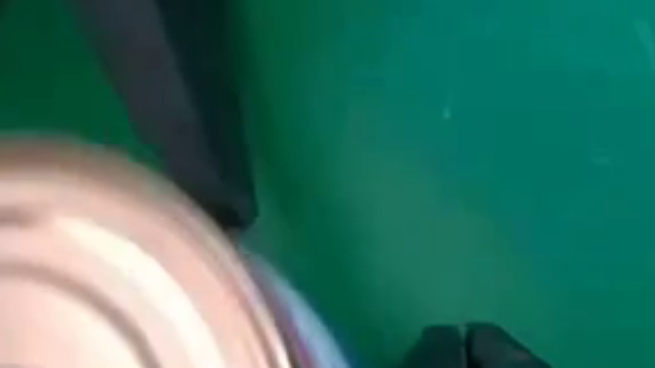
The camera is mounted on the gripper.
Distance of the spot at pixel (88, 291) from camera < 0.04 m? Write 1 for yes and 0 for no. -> 0
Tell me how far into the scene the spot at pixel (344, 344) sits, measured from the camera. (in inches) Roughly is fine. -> About 4 in
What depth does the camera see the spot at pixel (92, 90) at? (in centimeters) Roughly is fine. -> About 14 cm
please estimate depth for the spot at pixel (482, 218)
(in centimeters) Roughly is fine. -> About 11 cm
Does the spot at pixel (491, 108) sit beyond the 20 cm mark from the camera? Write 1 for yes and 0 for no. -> 0
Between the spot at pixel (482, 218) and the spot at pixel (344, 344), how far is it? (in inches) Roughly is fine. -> About 1 in
